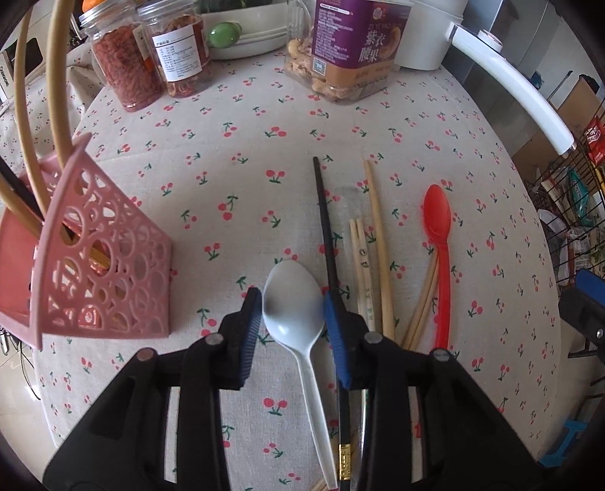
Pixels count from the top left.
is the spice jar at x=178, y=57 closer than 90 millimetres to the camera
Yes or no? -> no
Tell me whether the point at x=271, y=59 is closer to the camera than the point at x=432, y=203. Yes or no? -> no
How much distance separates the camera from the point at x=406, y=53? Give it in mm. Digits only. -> 194
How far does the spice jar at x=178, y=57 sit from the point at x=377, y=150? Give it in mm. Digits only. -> 204
